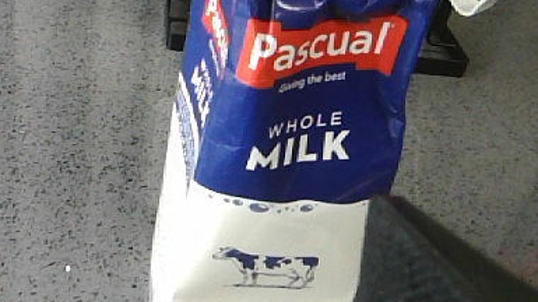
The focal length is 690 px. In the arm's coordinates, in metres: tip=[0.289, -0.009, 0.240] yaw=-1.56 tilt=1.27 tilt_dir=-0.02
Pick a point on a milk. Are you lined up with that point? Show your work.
Milk: at (285, 118)
Spot straight below the gripper: below the picture
Gap right in the picture ≈ 0.034 m
Gap up in the picture ≈ 0.086 m
Picture right, in the arm's axes = (cos(yaw), sin(yaw)) = (cos(-1.56), sin(-1.56)) = (0.011, -1.000)
Picture up, in the arm's axes = (-sin(yaw), cos(yaw)) = (1.000, 0.011)
Move = gap right * picture right + gap up * picture up = 0.034 * (0.011, -1.000) + 0.086 * (1.000, 0.011) = (0.086, -0.033) m
Goal = tip + move = (0.289, -0.009) + (0.086, -0.033) = (0.375, -0.042) m
Length of the move = sqrt(0.086^2 + (-0.033)^2) = 0.092 m
Lined up (within 0.02 m)? 0.092 >= 0.02, so no
